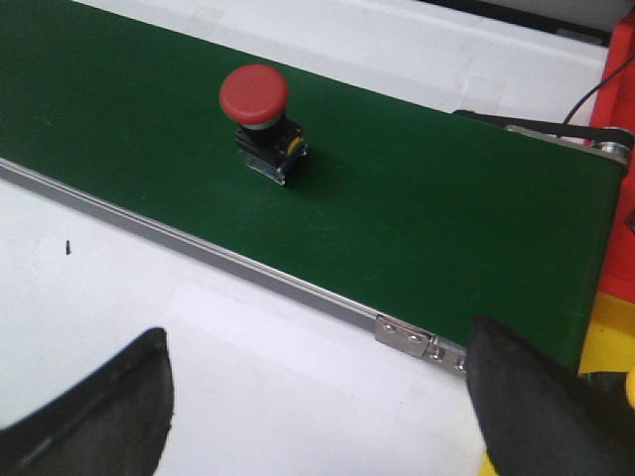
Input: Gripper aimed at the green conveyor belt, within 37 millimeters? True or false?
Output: False
